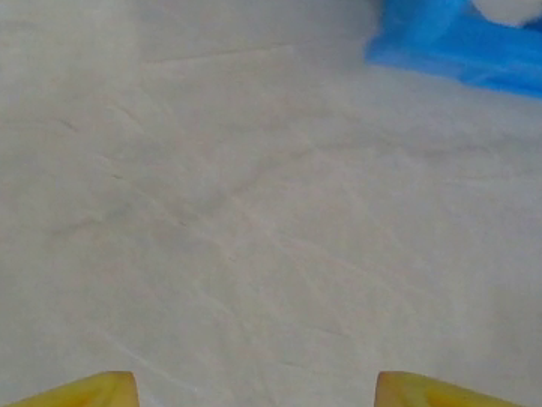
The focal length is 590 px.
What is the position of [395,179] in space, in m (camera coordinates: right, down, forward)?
(0.053, -0.010, 0.255)

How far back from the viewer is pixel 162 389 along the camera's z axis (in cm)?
23.8

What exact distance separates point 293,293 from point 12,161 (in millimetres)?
123

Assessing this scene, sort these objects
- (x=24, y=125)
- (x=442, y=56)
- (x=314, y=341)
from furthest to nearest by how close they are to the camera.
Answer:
(x=314, y=341) > (x=24, y=125) > (x=442, y=56)

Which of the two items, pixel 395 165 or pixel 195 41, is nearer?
pixel 195 41

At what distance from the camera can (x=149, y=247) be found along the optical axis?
0.767 ft

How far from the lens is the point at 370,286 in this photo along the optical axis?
255 millimetres

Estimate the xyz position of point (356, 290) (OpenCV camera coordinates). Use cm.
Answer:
(3.6, 3.7, 25.3)

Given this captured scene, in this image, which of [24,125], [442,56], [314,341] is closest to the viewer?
[442,56]

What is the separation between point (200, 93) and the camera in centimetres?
23.5

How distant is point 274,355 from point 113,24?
0.148 meters

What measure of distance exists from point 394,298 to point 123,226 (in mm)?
118

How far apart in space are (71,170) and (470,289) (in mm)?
178

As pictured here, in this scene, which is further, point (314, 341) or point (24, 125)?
point (314, 341)

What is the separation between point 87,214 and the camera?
228mm

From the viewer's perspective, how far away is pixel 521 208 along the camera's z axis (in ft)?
0.882

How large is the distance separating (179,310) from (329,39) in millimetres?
127

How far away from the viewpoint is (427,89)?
0.256m

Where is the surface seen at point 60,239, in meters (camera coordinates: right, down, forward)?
(-0.082, 0.014, 0.226)

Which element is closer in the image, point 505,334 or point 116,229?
point 116,229

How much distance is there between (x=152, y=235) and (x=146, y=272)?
0.015m

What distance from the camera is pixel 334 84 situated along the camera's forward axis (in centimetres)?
24.7

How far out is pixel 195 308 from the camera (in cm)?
23.9
